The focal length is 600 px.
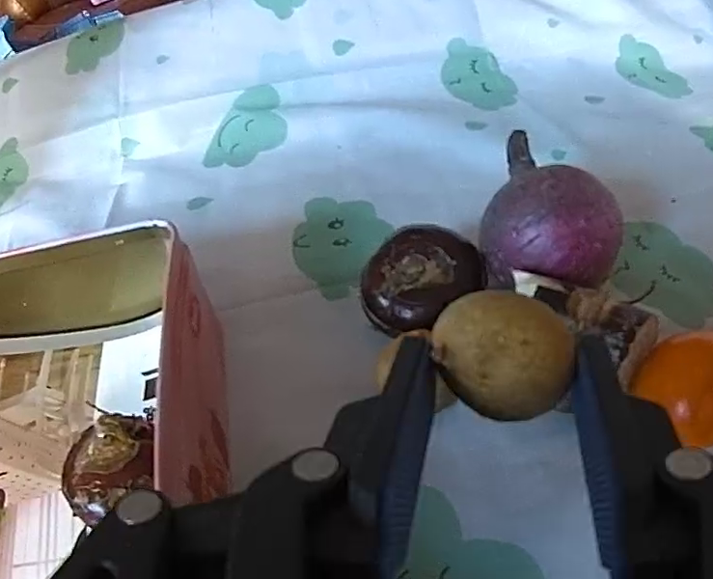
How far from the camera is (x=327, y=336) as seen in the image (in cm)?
21.3

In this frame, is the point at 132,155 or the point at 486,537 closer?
the point at 486,537

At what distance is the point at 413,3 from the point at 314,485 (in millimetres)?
349

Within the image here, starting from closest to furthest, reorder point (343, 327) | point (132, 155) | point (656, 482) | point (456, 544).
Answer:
point (656, 482) → point (456, 544) → point (343, 327) → point (132, 155)

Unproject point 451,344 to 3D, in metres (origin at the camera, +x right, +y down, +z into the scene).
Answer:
(0.018, 0.011, 0.113)

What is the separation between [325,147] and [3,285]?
7.12 inches

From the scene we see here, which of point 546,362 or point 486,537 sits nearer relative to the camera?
point 546,362

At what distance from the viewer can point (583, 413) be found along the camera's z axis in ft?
0.327

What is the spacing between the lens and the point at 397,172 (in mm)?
285

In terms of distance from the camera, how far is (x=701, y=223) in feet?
0.735

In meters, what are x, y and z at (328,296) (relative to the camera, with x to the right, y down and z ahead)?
(-0.011, 0.003, 0.227)

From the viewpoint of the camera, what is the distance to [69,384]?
0.208 meters

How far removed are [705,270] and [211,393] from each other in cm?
18.8

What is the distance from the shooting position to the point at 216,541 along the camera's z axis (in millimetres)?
77

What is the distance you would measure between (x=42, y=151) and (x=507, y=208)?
296 millimetres

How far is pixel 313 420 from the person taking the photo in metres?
0.187

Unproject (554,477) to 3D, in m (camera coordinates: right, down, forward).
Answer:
(0.054, 0.055, 0.157)

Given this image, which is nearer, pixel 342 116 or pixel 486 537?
pixel 486 537

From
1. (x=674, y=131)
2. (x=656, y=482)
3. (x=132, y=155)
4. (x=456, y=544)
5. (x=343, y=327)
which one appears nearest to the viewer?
(x=656, y=482)

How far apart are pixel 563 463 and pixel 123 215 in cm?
23.9

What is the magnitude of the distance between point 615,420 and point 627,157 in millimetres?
221

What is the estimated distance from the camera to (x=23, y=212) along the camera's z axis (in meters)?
0.303

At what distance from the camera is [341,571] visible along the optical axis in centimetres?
7.4
